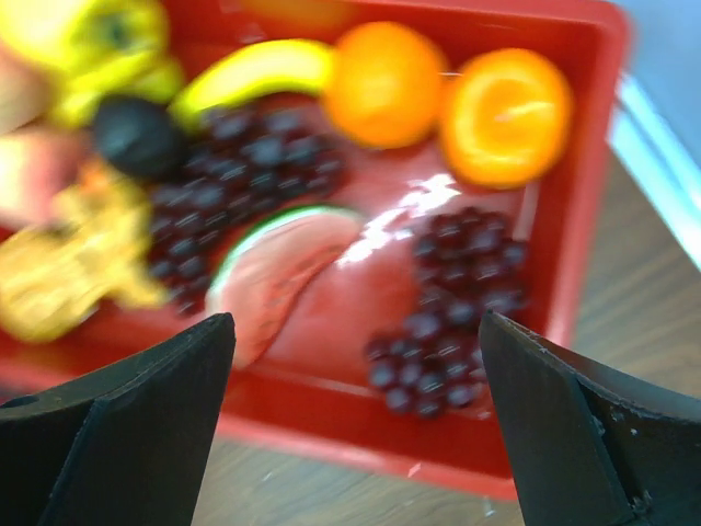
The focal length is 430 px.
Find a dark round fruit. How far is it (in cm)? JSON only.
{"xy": [137, 136], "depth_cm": 25.3}
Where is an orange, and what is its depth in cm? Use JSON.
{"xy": [383, 92], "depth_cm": 24.6}
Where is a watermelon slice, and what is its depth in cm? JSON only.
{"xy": [259, 282], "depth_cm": 31.9}
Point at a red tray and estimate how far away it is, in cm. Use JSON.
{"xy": [298, 402], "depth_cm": 31.6}
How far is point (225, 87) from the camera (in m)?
0.305
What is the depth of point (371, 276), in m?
0.332
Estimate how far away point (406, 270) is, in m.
0.328
